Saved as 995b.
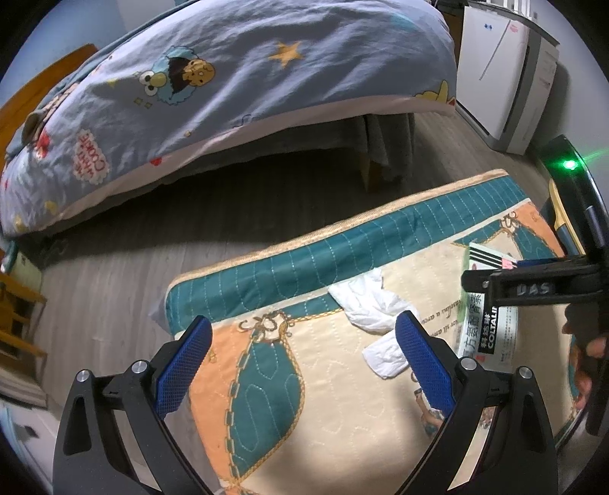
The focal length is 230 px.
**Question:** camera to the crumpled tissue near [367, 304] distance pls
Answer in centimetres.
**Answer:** 19.9 centimeters.

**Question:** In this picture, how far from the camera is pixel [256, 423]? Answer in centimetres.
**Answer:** 16.2 centimeters.

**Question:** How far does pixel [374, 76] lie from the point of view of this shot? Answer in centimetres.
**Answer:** 25.4 centimeters.

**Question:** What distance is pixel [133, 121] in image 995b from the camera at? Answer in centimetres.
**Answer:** 32.6 centimeters.

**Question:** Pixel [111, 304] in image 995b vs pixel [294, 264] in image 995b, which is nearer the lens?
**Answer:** Pixel [294, 264] in image 995b.

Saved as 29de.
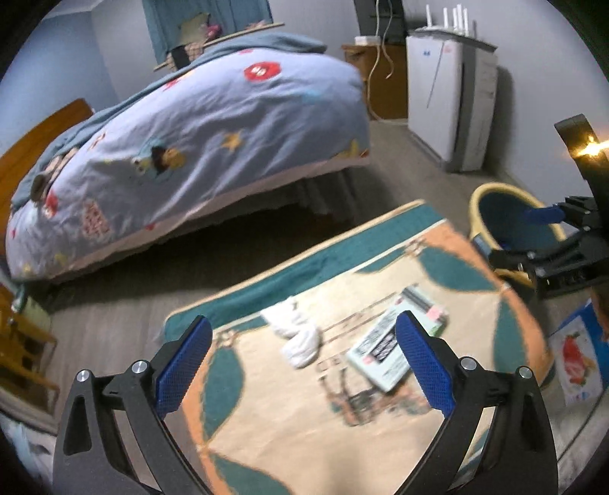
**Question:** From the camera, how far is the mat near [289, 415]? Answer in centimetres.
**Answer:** 23.2 centimeters.

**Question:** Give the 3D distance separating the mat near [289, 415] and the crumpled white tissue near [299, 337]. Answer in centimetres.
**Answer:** 10.3 centimeters.

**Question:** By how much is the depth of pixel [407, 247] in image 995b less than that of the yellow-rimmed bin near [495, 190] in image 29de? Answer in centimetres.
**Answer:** 14.1 centimeters.

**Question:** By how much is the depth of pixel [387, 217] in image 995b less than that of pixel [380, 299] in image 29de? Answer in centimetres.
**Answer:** 6.9 centimeters.

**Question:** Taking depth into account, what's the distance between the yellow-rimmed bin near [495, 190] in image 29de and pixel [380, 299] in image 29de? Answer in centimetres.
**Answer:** 36.6 centimeters.

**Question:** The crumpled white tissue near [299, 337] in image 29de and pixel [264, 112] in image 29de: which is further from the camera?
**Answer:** Pixel [264, 112] in image 29de.

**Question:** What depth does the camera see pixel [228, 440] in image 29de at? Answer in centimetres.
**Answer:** 21.3 centimeters.

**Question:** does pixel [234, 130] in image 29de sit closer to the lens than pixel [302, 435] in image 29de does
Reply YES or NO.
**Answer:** NO.

